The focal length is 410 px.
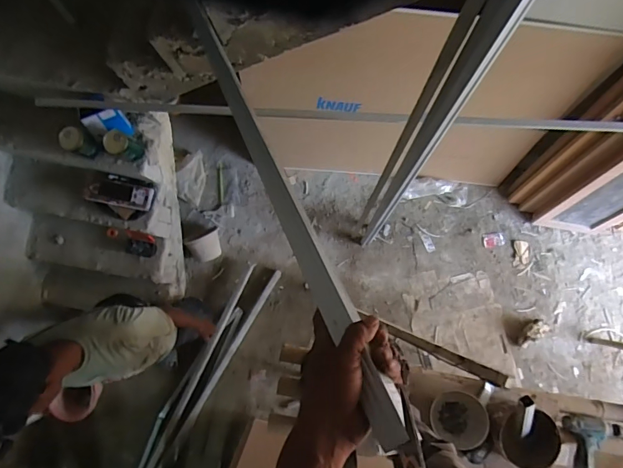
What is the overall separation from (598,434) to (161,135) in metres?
2.03

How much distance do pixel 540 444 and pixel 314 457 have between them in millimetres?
1105

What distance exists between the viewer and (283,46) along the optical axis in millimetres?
1141

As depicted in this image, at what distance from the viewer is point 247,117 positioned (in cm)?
66.5

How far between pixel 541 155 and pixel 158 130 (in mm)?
2009

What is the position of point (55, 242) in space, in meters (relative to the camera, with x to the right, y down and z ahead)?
(-1.419, 0.048, 2.285)

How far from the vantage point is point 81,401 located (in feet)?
7.90

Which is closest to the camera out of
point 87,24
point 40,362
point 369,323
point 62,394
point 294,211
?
point 369,323

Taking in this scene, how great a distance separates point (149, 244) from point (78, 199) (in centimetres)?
41.0

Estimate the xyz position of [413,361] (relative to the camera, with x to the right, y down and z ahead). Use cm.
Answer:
(64.2, 80.0, 256.5)

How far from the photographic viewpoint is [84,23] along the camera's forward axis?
172.8cm

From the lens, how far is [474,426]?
47.04 inches

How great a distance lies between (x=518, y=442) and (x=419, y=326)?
5.023 feet

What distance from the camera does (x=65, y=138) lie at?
1743mm

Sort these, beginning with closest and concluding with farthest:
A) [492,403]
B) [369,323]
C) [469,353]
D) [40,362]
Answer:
[369,323] < [40,362] < [492,403] < [469,353]

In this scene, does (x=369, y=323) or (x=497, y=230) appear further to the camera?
(x=497, y=230)

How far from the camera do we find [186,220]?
283.5 centimetres

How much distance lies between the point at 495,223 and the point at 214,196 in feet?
6.17

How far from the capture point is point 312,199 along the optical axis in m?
2.76

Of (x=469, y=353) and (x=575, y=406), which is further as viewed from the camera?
(x=469, y=353)

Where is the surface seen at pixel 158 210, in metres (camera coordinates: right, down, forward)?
(-0.775, -0.117, 2.100)

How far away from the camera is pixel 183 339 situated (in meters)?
1.97

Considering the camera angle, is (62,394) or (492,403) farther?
(62,394)
